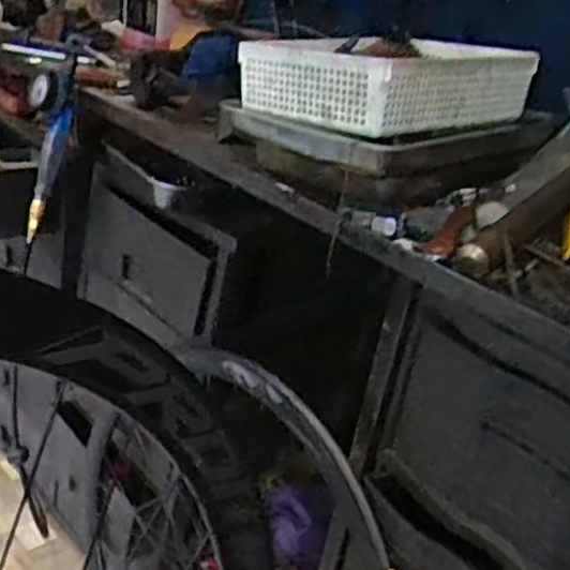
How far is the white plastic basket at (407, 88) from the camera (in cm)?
102.8
